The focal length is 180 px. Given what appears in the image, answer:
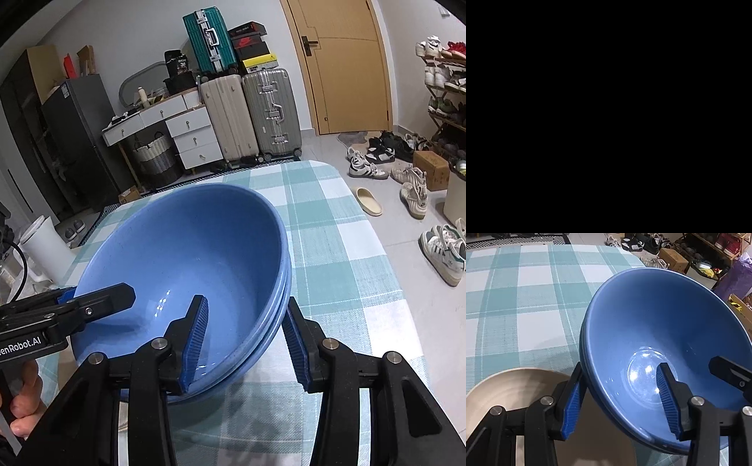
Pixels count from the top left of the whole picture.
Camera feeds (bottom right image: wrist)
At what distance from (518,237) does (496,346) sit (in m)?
1.873

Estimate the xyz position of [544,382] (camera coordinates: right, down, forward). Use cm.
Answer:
(-8.7, 4.8, 23.0)

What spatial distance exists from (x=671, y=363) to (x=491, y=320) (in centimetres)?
32.6

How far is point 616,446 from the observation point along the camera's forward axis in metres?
0.212

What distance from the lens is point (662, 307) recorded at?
21.1 centimetres

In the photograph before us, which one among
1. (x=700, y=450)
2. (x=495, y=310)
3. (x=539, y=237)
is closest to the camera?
(x=700, y=450)

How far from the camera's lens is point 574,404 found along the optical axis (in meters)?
0.095

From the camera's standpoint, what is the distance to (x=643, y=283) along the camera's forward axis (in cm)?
18.9

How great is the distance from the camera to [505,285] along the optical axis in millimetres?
348

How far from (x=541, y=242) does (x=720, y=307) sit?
1.900m

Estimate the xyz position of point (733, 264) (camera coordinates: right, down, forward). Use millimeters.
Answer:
(1162, -741, 1208)

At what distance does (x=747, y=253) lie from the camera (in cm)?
123.1

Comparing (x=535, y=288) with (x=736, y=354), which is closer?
(x=736, y=354)

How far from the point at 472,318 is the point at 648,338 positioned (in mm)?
334

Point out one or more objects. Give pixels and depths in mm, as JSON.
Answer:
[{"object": "checked tablecloth", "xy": [481, 298], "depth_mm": 309}]

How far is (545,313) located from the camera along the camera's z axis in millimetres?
338

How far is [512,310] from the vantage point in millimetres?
318

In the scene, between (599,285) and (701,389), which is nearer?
(701,389)
